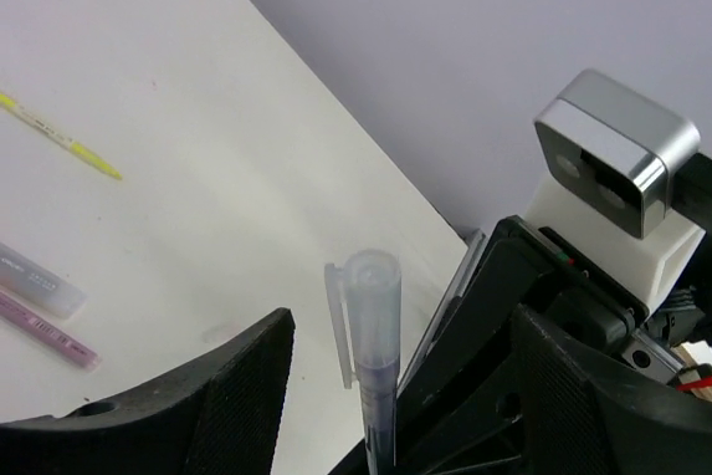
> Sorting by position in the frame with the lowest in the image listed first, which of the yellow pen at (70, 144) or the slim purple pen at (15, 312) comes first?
the slim purple pen
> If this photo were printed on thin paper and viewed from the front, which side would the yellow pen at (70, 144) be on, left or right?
left
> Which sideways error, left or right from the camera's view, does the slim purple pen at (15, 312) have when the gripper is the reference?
left
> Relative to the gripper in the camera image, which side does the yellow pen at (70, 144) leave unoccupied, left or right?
right
